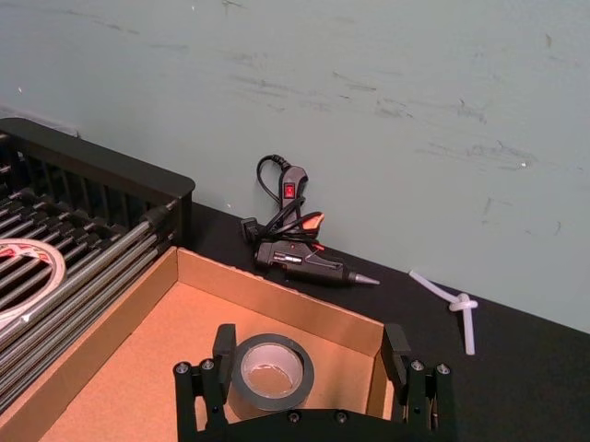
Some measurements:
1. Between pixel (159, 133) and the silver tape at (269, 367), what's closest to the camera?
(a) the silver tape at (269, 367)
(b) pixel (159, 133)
a
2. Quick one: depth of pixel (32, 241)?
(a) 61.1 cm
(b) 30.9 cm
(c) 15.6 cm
b
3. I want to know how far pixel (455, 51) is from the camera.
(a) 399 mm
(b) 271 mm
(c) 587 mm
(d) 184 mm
b
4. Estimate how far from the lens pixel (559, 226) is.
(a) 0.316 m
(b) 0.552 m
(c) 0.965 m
a
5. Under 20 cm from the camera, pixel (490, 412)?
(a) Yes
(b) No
b
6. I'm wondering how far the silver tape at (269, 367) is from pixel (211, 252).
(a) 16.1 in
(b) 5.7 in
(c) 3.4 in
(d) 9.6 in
b
